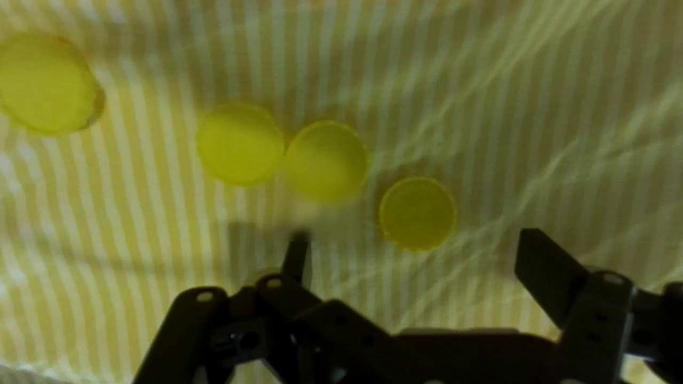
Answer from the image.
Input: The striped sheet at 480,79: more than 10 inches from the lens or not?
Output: no
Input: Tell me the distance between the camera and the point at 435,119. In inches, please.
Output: 5.9 inches
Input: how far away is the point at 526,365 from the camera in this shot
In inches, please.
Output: 3.4 inches
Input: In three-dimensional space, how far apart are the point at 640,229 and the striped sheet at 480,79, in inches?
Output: 3.2 inches
